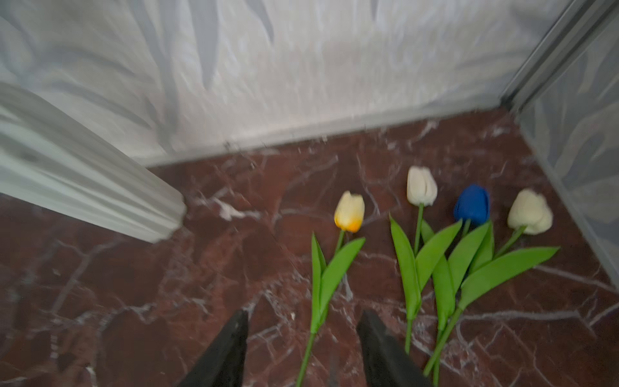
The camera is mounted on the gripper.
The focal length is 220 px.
- How wide is the cream-yellow tulip at 351,206 from the gripper's point of view?
A. 67 millimetres
B. 131 millimetres
C. 18 millimetres
D. 34 millimetres
- D
- what is distance of the cream-yellow tulip at 351,206 to the camera
A. 269 millimetres
B. 392 millimetres
- A
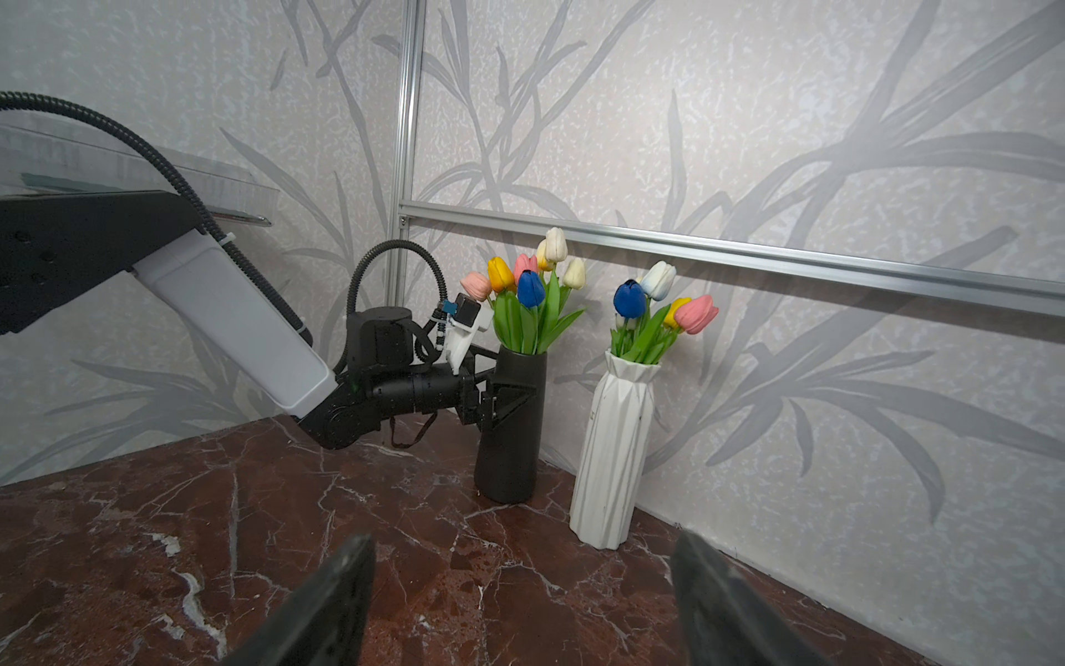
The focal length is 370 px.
- How wide is the white ribbed vase at 623,403 from the gripper's point of view?
A. 193 millimetres
B. 121 millimetres
C. 76 millimetres
- C
- what is distance of the blue tulip at 530,287 to the camera
A. 869 millimetres
B. 482 millimetres
- B
